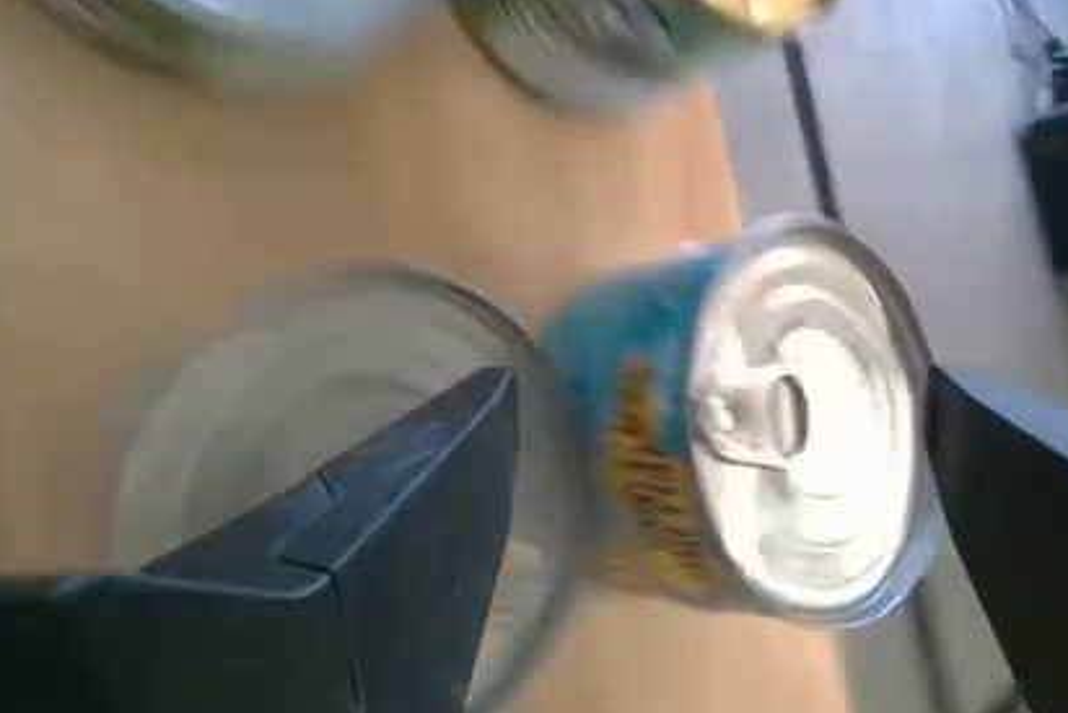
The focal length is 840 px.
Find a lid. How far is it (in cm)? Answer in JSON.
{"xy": [812, 361], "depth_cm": 17.8}
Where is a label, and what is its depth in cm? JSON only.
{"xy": [651, 475], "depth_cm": 16.2}
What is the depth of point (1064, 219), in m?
2.462
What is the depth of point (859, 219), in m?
1.890
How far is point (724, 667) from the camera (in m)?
0.228
